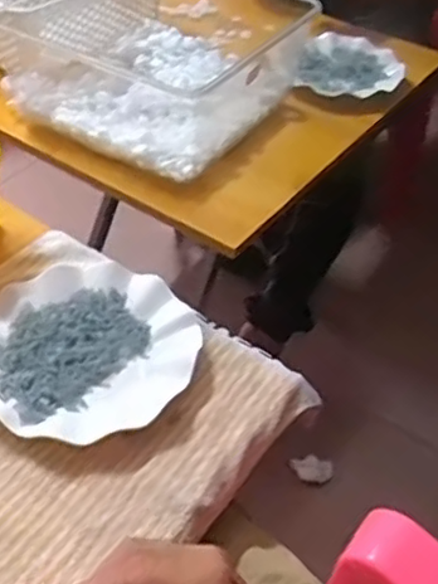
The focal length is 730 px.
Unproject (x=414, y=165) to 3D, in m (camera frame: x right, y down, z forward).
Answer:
(0.460, -0.300, 1.709)

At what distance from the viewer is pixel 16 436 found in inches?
21.87

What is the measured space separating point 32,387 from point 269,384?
7.57 inches

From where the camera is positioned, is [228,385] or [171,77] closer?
[228,385]

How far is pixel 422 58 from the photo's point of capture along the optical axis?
1.095 metres

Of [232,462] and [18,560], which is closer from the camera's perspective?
[18,560]

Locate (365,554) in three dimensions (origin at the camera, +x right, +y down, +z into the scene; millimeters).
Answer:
(103, 181, 552)

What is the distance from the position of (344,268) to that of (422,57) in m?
0.528

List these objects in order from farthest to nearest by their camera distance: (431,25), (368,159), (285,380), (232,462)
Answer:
(368,159)
(431,25)
(285,380)
(232,462)

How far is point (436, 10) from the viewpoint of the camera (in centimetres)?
129.4

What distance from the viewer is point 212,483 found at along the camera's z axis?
55.4 cm

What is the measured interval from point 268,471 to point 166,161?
0.536 metres

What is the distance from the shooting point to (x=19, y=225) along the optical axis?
0.736 meters

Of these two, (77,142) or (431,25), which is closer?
(77,142)

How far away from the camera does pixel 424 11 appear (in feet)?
4.275

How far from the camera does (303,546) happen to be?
1.128 m

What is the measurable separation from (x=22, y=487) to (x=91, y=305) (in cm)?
15.9

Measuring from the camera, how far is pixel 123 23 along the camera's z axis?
98.9 cm

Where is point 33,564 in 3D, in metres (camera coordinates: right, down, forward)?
(-0.122, 0.175, 0.509)

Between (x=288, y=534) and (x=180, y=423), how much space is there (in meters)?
0.619

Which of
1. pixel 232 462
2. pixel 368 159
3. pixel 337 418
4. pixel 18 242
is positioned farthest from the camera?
pixel 368 159

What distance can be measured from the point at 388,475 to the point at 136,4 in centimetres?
79.7

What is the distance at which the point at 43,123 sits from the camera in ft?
2.779
